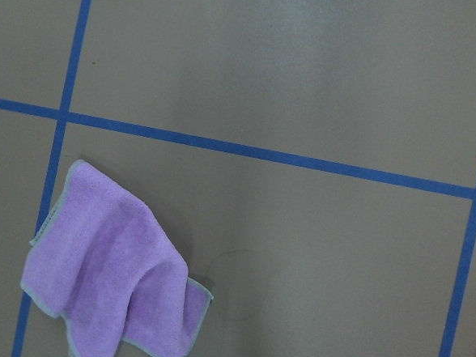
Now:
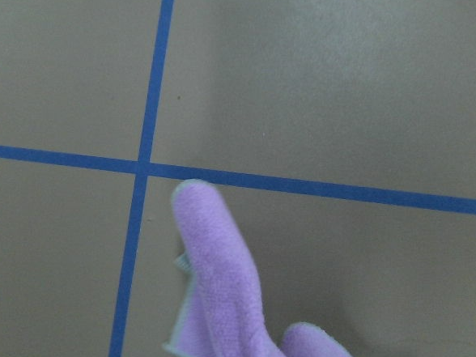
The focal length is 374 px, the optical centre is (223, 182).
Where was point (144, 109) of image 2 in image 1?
[66, 69]
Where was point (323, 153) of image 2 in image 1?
[198, 115]
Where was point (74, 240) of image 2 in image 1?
[7, 167]
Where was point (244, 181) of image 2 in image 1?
[139, 132]
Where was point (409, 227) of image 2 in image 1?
[252, 173]
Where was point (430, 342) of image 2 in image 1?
[257, 253]
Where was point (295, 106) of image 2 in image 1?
[181, 78]
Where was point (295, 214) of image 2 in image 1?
[174, 159]
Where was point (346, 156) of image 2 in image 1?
[214, 119]
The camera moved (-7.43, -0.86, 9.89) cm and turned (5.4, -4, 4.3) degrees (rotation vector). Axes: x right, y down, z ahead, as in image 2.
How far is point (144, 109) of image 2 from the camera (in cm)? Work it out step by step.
In image 1: (66, 69)
Lens distortion: small
With the camera's turn undone = (66, 69) rotated by (-5.4, 4, -4.3) degrees = (93, 119)
Parallax in x = 93 - 144 = -51 px
Pixels from centre = 93 - 223 = -130 px
Depth = (focal length * move right - pixels from centre * move ahead) / parallax = (374 * (-7.43) - (-130) * 9.89) / (-51) = (-2778.82 - (-1285.7)) / (-51) = -1493.12 / (-51) = 29.3 cm
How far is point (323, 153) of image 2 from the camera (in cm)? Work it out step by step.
In image 1: (198, 115)
Lens distortion: small
With the camera's turn undone = (198, 115) rotated by (-5.4, 4, -4.3) degrees = (221, 152)
Parallax in x = 221 - 323 = -102 px
Pixels from centre = 221 - 223 = -2 px
Depth = (focal length * move right - pixels from centre * move ahead) / parallax = (374 * (-7.43) - (-2) * 9.89) / (-102) = (-2778.82 - (-19.78)) / (-102) = -2759.04 / (-102) = 27.0 cm
